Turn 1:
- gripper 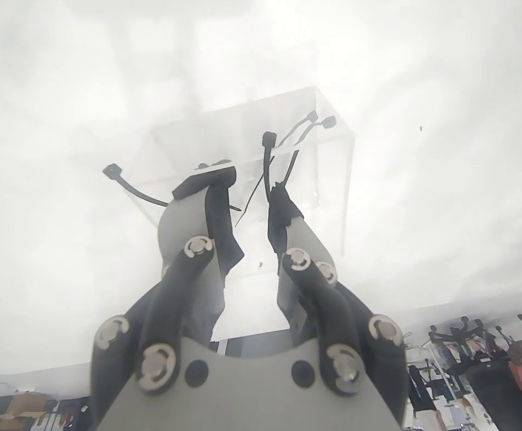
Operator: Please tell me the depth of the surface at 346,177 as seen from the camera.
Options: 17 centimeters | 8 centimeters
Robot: 17 centimeters
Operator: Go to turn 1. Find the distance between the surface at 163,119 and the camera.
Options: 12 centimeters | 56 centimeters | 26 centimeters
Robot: 12 centimeters
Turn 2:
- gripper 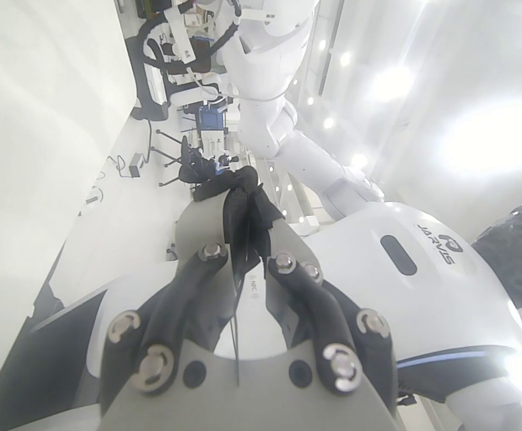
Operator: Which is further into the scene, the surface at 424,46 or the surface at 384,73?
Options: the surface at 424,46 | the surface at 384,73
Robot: the surface at 384,73
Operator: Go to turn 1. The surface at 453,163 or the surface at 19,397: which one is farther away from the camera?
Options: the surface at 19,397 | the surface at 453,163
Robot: the surface at 19,397
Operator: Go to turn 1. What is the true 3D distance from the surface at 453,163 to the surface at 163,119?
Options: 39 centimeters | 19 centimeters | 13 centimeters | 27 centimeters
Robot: 19 centimeters
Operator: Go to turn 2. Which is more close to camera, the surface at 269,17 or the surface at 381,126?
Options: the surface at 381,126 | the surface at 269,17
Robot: the surface at 269,17
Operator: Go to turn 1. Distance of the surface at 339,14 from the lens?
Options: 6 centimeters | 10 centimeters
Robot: 10 centimeters
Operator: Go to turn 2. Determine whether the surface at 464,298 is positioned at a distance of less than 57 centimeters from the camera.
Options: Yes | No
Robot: Yes
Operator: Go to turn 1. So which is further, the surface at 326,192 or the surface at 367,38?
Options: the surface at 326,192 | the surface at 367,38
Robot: the surface at 326,192
